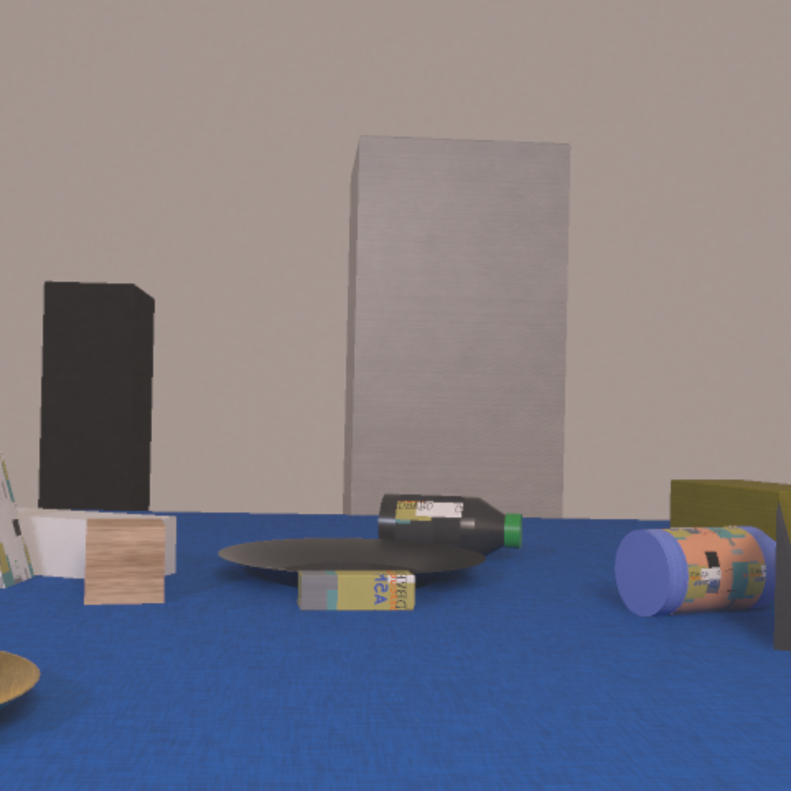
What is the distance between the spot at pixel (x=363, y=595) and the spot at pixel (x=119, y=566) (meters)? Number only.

0.160

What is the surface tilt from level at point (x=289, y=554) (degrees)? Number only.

20

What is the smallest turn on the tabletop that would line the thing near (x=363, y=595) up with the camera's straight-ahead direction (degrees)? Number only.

80

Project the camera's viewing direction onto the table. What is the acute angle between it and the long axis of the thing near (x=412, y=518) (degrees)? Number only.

78

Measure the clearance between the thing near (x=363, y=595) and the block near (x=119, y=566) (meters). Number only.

0.088

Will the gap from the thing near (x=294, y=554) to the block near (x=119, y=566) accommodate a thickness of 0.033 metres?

Yes

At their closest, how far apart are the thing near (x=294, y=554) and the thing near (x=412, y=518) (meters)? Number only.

0.008

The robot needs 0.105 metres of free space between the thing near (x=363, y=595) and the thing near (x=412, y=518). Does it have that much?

Yes

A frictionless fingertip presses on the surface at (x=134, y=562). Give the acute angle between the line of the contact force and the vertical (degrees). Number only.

90

